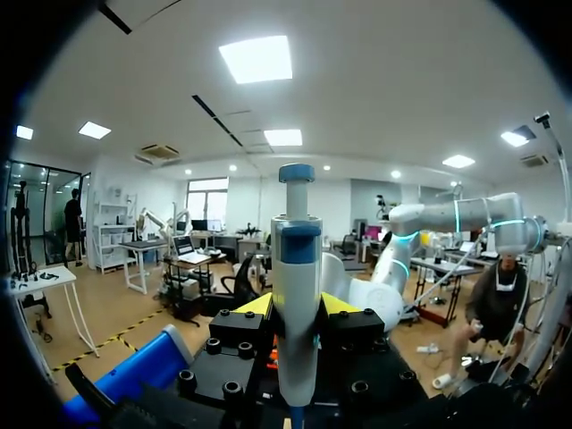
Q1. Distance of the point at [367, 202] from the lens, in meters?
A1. 5.342

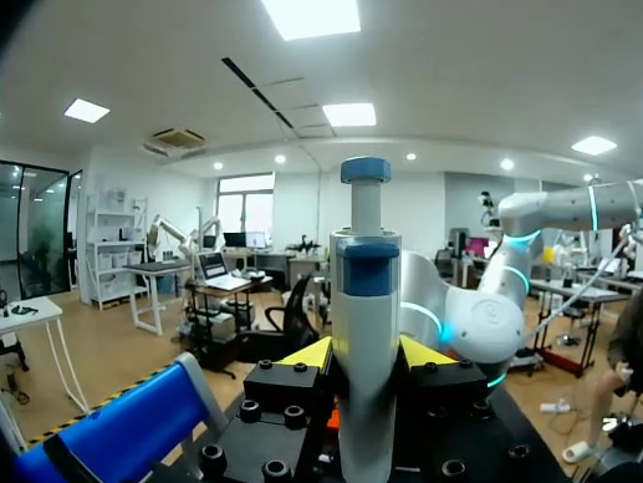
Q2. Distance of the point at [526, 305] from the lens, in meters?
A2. 3.411

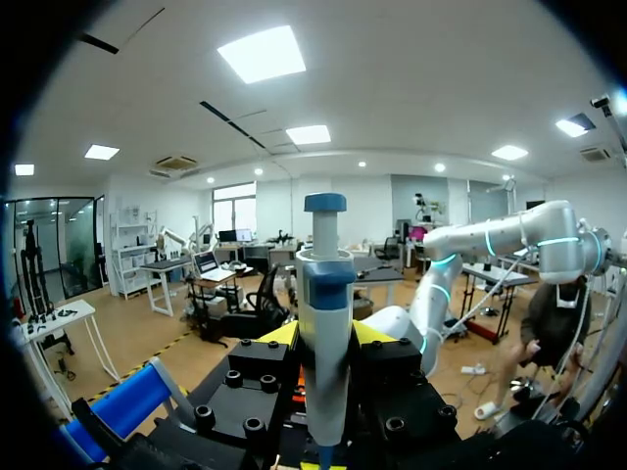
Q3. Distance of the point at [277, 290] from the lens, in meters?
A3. 3.591

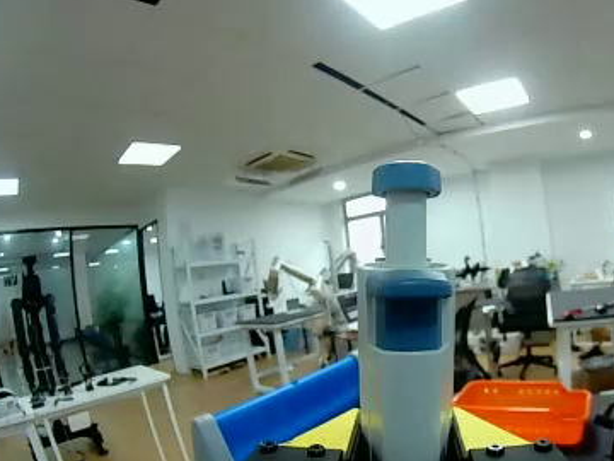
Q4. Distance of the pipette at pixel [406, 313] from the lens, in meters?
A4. 0.074

